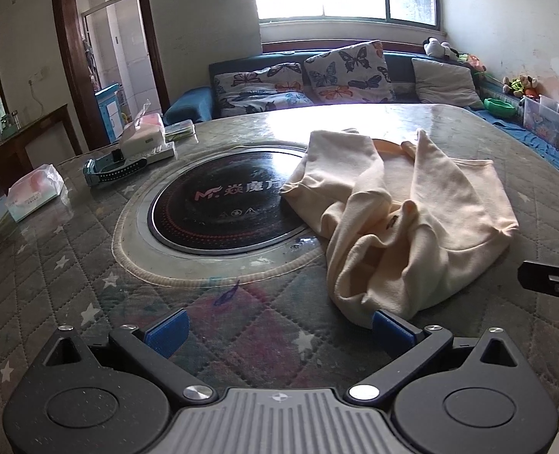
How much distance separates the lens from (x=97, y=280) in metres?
0.244

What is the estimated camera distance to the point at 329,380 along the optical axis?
156mm

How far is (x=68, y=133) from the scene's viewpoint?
186.7 centimetres

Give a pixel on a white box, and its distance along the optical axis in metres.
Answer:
[143, 139], 0.468 metres

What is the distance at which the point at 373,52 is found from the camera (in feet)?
5.554

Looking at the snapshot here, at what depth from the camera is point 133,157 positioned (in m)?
0.464

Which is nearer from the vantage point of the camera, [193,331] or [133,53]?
[193,331]

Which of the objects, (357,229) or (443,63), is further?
(443,63)

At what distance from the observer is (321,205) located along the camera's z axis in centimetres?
28.0

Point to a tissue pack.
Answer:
(34, 193)

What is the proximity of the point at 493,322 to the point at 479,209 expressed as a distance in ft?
0.418

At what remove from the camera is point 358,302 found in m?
0.167

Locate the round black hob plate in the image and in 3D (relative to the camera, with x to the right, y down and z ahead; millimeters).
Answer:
[222,206], at (-66, -24, 328)

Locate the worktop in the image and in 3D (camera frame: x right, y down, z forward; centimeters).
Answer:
[69, 279], at (-23.3, 5.4, 24.9)

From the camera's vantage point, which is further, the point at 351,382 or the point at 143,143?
the point at 143,143

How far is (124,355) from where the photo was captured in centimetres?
7.5

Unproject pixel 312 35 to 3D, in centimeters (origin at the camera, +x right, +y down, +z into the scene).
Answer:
(30.6, -181.1, 223.6)

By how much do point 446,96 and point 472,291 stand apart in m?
2.185

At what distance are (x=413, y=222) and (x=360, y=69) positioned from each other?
195.5 cm

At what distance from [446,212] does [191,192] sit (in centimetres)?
30.9

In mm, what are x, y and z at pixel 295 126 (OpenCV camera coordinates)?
(30, -191, 517)

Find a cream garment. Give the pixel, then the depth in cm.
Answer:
[406,210], 20.1 cm
